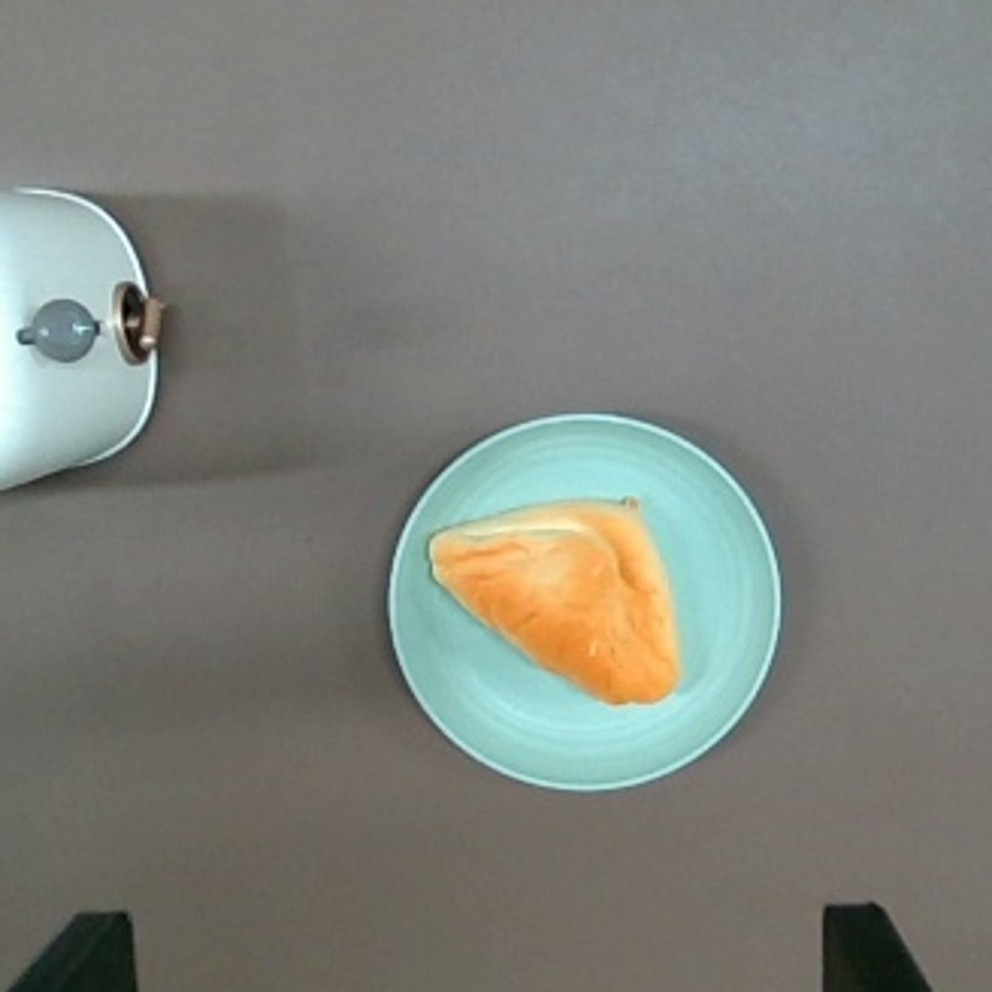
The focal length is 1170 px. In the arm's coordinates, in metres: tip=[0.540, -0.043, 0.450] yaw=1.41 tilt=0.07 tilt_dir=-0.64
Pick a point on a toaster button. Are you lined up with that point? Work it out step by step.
Toaster button: pixel (62, 331)
Going straight down, the gripper lands at: (576, 437)
Error right in the image ~ -0.196 m
Error up in the image ~ 0.064 m
Image right, in the arm's axes = (cos(yaw), sin(yaw)) = (cos(1.41), sin(1.41)) = (0.160, 0.987)
Image up, in the arm's axes = (-sin(yaw), cos(yaw)) = (-0.987, 0.160)
Move = error right * image right + error up * image up = -0.196 * (0.160, 0.987) + 0.064 * (-0.987, 0.160) = (-0.095, -0.183) m
New position = tip + move = (0.540, -0.043) + (-0.095, -0.183) = (0.445, -0.226) m
Length of the move = sqrt((-0.095)**2 + (-0.183)**2) = 0.206 m
Lined up (within 0.02 m)? 0.206 >= 0.02, so no
